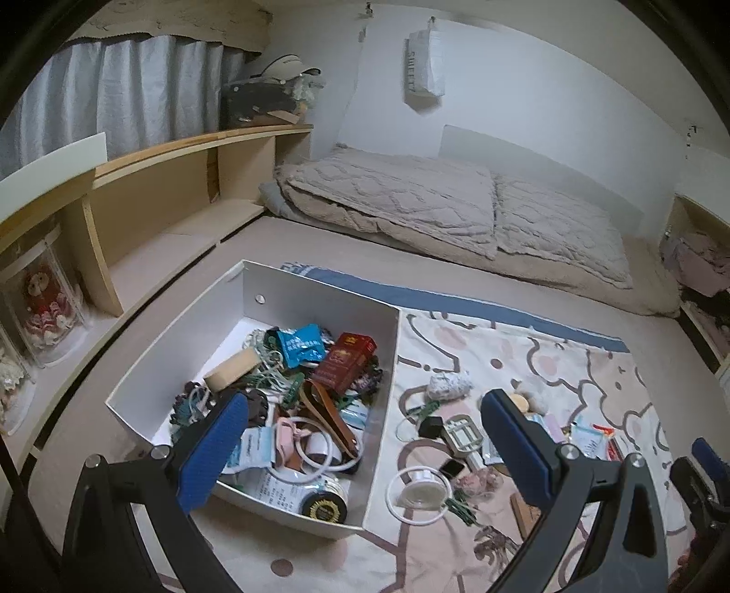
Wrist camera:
Query: What is the depth value of point (x=282, y=347) (centimetres)? Roughly is fine. Format: JSON
Result: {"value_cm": 39}
Query: Where in the image can you see a blue packet? Format: JSON
Result: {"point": [299, 344]}
Query: Is there a red carton in view? Format: JSON
Result: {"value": true}
